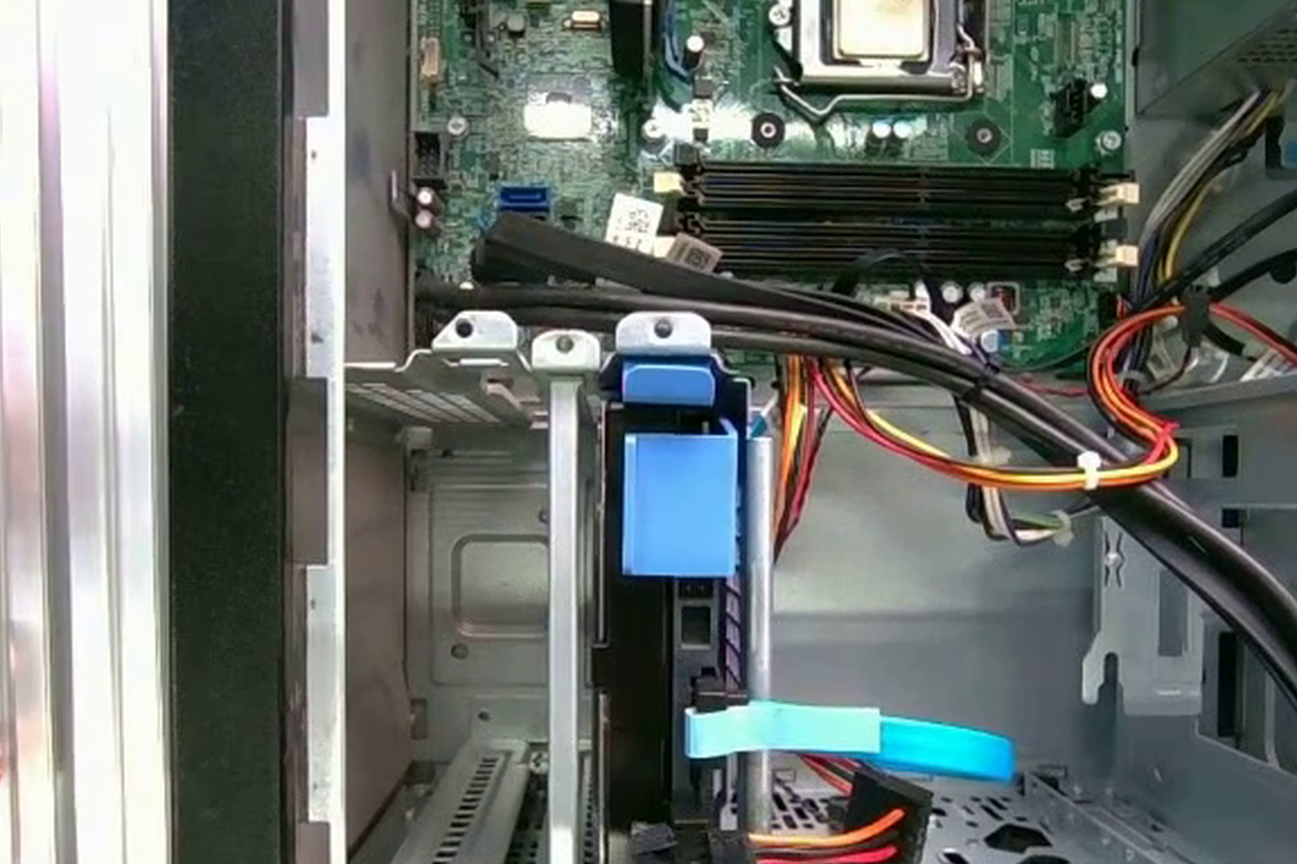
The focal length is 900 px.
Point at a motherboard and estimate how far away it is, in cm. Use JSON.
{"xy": [822, 116], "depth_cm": 30.3}
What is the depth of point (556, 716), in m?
0.17
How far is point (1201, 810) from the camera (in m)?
0.27
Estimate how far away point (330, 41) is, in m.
0.15
